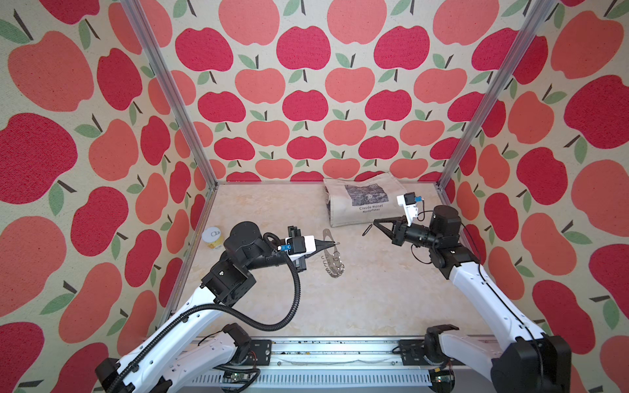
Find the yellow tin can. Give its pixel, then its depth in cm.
(213, 236), 97.2 cm
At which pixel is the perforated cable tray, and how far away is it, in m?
(346, 377), 0.714 m
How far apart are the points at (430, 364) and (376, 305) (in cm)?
22.1
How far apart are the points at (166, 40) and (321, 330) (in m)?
1.094
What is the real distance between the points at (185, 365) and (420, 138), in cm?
114.7
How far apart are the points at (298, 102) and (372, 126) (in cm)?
33.6
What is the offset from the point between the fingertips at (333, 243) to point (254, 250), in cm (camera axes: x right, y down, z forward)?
-16.2, 0.0, -8.5
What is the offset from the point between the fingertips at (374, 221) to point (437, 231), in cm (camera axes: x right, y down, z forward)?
13.2, 1.7, -12.7
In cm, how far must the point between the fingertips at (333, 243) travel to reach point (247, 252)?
19.6
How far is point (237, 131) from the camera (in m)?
1.057
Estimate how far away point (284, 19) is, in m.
0.774
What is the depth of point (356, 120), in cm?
103.1
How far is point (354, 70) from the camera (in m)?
0.882
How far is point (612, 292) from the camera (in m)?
0.544
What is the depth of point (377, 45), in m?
0.829
